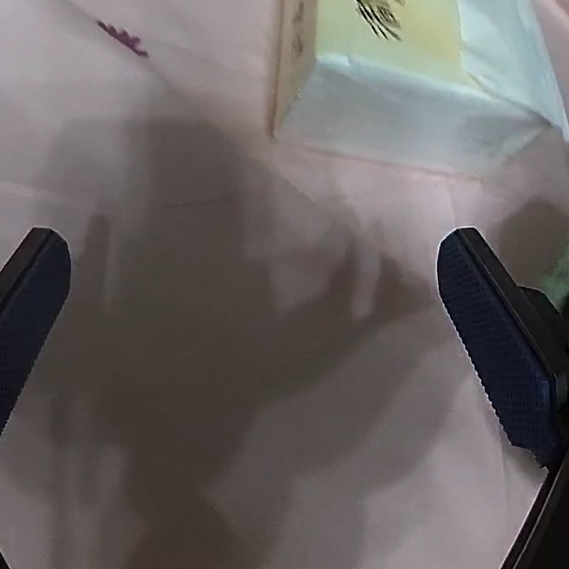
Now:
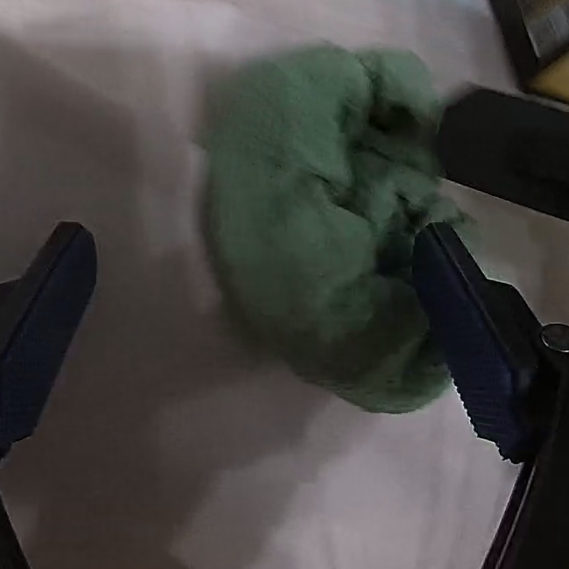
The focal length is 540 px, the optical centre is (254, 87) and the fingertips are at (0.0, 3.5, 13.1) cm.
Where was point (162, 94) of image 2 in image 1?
[428, 260]
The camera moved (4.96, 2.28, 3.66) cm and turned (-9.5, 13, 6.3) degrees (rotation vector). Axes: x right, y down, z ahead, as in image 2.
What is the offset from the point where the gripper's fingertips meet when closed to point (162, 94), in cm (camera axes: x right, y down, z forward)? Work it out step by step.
Match in image 1: (428, 260)
Lens distortion: too large to triangulate
Estimated depth ≈ 14.9 cm
Right of the camera = (x - centre x) × depth / focal length = (162 - 254) × 14.9 / 540 = -2.5 cm
Down from the camera = (y - centre y) × depth / focal length = (94 - 87) × 14.9 / 540 = 0.2 cm
From the fingertips = (right, down, depth) - fingertips = (-2.5, 0.2, 14.9) - (0.0, 3.5, 13.1) = (-2.5, -3.3, 1.8) cm
Between the fingers? no
